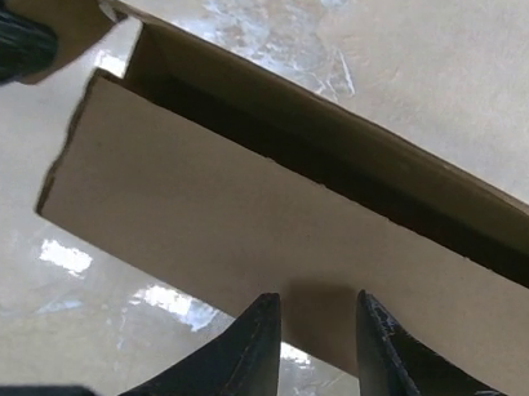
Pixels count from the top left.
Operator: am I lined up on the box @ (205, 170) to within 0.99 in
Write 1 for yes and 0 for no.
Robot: 0
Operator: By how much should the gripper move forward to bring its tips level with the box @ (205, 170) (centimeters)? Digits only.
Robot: 3.6
